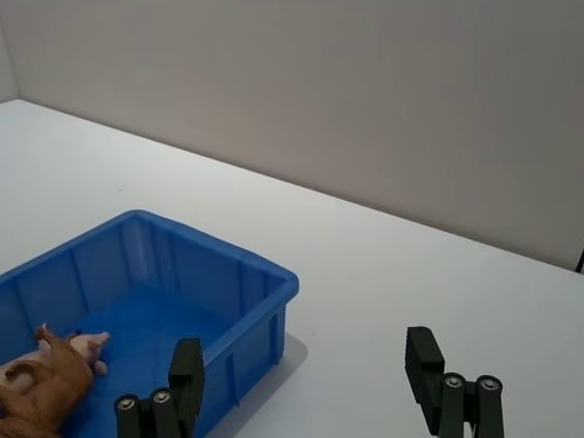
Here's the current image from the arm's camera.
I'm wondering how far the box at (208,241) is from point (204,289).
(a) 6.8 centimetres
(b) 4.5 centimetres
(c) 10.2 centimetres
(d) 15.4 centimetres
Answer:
(b) 4.5 centimetres
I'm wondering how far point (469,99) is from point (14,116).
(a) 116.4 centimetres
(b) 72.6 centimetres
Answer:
(b) 72.6 centimetres
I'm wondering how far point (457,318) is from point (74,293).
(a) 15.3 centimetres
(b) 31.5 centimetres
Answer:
(b) 31.5 centimetres
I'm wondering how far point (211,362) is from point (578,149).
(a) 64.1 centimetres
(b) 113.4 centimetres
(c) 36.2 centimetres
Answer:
(c) 36.2 centimetres
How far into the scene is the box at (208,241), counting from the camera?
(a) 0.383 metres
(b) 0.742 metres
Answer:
(a) 0.383 metres
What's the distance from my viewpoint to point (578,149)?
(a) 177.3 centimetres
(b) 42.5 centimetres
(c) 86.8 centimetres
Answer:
(b) 42.5 centimetres
